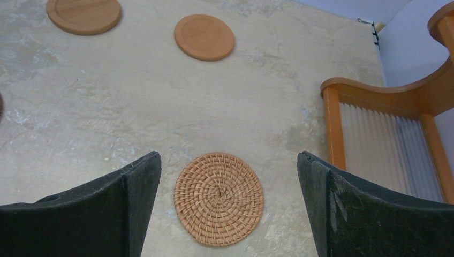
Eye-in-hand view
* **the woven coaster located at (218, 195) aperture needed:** 0.096 meters.
